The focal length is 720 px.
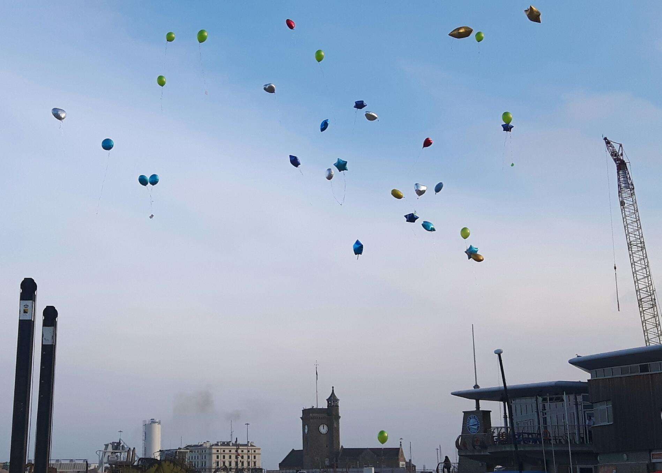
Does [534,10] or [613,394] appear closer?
[534,10]

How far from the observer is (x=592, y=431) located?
5088 cm

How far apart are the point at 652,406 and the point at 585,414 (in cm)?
1141

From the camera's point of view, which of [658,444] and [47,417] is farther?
[47,417]

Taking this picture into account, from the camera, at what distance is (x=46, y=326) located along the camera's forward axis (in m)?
56.5

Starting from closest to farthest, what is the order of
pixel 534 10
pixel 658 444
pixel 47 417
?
pixel 534 10
pixel 658 444
pixel 47 417

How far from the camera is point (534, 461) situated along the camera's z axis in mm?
58062

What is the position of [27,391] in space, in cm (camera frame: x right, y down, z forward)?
(-2285, 1164, 5400)

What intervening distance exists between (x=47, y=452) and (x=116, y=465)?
31.1 feet

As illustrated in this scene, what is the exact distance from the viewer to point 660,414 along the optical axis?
4512cm

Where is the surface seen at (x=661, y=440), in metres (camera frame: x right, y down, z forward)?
(20.70, 12.76, 44.91)

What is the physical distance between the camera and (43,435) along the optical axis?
54.9 meters

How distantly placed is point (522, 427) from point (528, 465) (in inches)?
173

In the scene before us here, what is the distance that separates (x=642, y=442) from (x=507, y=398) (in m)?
8.84

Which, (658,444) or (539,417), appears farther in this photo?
(539,417)

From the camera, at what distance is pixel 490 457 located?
60.8 metres

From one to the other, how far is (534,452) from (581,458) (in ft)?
12.0

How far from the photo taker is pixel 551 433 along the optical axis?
56.3 m

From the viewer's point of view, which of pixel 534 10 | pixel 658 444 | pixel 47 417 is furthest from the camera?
pixel 47 417

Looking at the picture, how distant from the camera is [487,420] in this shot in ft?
208

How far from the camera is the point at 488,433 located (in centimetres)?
6088

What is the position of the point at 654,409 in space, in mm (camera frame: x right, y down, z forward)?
(20541, 10996, 45562)

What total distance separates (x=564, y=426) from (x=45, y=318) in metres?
42.2
